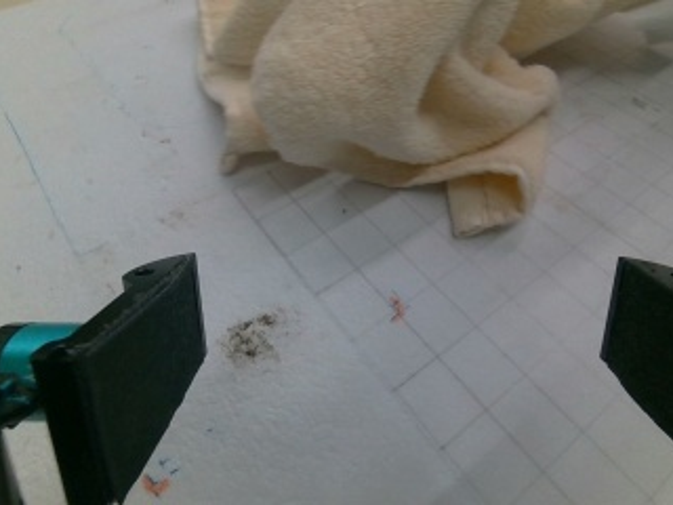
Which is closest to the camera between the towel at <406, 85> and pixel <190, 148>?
I'd say the towel at <406, 85>.
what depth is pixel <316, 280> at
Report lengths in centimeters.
Approximately 18.5 cm.
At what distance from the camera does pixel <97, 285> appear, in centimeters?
I'd estimate 18.8 cm.
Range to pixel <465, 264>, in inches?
The depth is 7.3 in.
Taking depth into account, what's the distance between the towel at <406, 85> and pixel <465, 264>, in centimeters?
That's roughly 7.4 cm.
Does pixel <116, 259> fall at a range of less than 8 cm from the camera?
No
